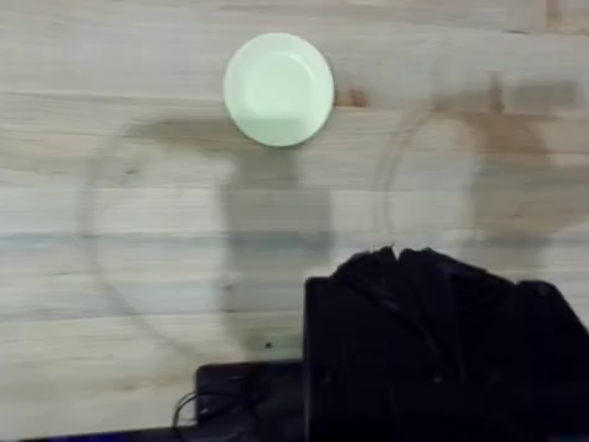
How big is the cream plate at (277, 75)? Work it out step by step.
Actual size ~ 11.5 cm
Edge pixels: (278, 33), (278, 145)
Apparent size = 145 - 33 = 112 px
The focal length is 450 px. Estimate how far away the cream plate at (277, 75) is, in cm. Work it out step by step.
Depth = focal length * actual size / apparent size = 450 * 11.5 / 112 = 46.2 cm
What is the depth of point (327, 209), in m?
0.503
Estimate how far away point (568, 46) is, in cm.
52.3
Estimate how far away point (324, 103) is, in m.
0.478
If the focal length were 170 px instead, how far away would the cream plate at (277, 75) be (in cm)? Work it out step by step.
Depth = focal length * actual size / apparent size = 170 * 11.5 / 112 = 17.5 cm
